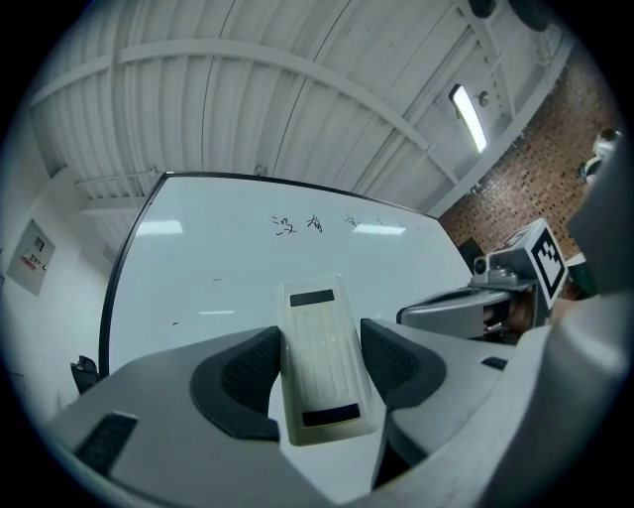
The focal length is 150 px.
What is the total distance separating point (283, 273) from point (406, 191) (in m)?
2.73

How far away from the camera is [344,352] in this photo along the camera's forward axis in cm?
7.8

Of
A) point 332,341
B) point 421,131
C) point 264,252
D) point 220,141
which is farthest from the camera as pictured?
point 421,131

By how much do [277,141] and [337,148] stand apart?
62.4cm

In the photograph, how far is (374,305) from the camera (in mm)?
259

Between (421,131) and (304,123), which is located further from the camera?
(421,131)

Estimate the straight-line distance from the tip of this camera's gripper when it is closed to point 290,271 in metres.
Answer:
0.14

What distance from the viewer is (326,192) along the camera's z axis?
408mm

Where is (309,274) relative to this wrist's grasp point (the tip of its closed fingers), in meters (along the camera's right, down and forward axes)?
(-0.023, -0.018, 0.134)

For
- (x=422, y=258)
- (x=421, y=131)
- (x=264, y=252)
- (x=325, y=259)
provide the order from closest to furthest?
(x=264, y=252), (x=325, y=259), (x=422, y=258), (x=421, y=131)

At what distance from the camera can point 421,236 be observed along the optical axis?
1.675 ft

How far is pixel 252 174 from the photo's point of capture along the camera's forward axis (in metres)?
1.42

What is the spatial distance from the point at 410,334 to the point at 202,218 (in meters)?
0.31

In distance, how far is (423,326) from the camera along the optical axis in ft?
0.36

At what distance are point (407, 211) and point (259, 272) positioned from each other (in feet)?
2.13

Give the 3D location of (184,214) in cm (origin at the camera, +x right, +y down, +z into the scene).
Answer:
(-23.9, -6.8, 21.0)

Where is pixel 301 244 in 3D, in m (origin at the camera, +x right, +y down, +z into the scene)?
(-0.031, -0.015, 0.274)

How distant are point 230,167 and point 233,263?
159.3 cm

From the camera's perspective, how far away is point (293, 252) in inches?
10.11

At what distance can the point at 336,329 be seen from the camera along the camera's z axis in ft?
0.28

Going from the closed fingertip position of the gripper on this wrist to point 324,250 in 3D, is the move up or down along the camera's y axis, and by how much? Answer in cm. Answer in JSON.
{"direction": "up", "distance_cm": 5.8}

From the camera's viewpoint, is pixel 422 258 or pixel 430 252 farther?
pixel 430 252

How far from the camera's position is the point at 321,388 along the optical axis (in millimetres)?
68

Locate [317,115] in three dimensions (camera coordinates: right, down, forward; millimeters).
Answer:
(-10, -1250, 1077)

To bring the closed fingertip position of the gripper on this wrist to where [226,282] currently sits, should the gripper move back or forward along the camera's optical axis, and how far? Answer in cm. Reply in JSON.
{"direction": "forward", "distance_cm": 7.6}

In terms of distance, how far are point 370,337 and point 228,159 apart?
1.75 m
